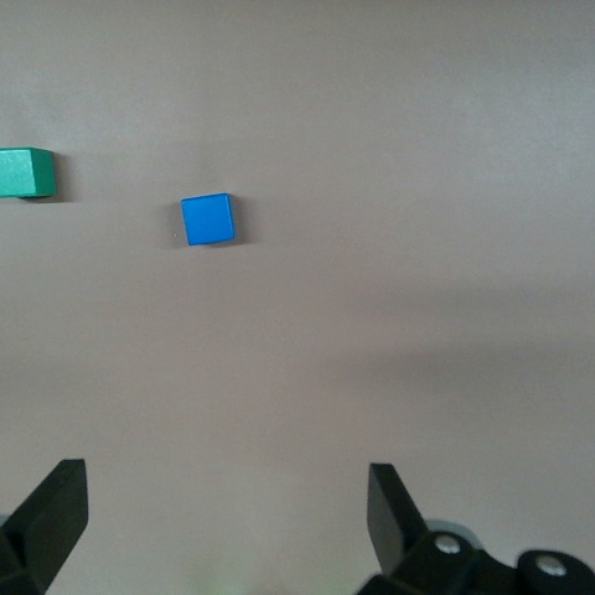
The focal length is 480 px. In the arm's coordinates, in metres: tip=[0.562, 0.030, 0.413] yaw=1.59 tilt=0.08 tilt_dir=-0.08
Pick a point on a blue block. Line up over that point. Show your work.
Blue block: pixel (207, 216)
Going straight down, the gripper lands at: (254, 283)
Offset right in the image ≈ -0.047 m
Offset up in the image ≈ 0.080 m
Image right, in the arm's axes = (cos(yaw), sin(yaw)) = (cos(1.59), sin(1.59)) = (-0.019, 1.000)
Image up, in the arm's axes = (-sin(yaw), cos(yaw)) = (-1.000, -0.019)
Move = offset right × image right + offset up × image up = -0.047 × (-0.019, 1.000) + 0.080 × (-1.000, -0.019) = (-0.079, -0.049) m
Goal = tip + move = (0.562, 0.030) + (-0.079, -0.049) = (0.483, -0.019) m
Length of the move = √((-0.079)² + (-0.049)²) = 0.093 m
Lined up before the move (within 0.02 m)? 0.093 ≥ 0.02, so no
